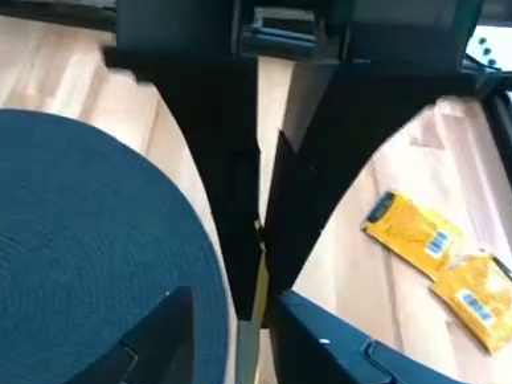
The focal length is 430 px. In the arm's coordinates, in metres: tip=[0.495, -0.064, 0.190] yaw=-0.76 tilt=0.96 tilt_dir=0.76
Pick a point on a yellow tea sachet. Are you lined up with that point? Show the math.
Yellow tea sachet: pixel (410, 229)
Spot straight below the gripper: (233, 326)
Gap right in the image: about 0.185 m
Gap up in the image: about 0.165 m
Image right, in the arm's axes = (cos(yaw), sin(yaw)) = (cos(-0.76), sin(-0.76)) = (0.725, -0.689)
Image up, in the arm's axes = (-sin(yaw), cos(yaw)) = (0.689, 0.725)
Move = gap right * image right + gap up * image up = 0.185 * (0.725, -0.689) + 0.165 * (0.689, 0.725) = (0.248, -0.008) m
New position = tip + move = (0.495, -0.064) + (0.248, -0.008) = (0.743, -0.072) m
Length of the move = sqrt(0.248^2 + (-0.008)^2) = 0.248 m
Lined up (within 0.02 m)? 0.248 >= 0.02, so no
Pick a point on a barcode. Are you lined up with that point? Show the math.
Barcode: pixel (467, 297)
Spot straight below the gripper: (233, 326)
Gap right in the image: about 0.218 m
Gap up in the image: about 0.105 m
Image right, in the arm's axes = (cos(yaw), sin(yaw)) = (cos(-0.76), sin(-0.76)) = (0.725, -0.689)
Image up, in the arm's axes = (-sin(yaw), cos(yaw)) = (0.689, 0.725)
Move = gap right * image right + gap up * image up = 0.218 * (0.725, -0.689) + 0.105 * (0.689, 0.725) = (0.230, -0.074) m
New position = tip + move = (0.495, -0.064) + (0.230, -0.074) = (0.725, -0.138) m
Length of the move = sqrt(0.230^2 + (-0.074)^2) = 0.242 m
Lined up (within 0.02 m)? 0.242 >= 0.02, so no
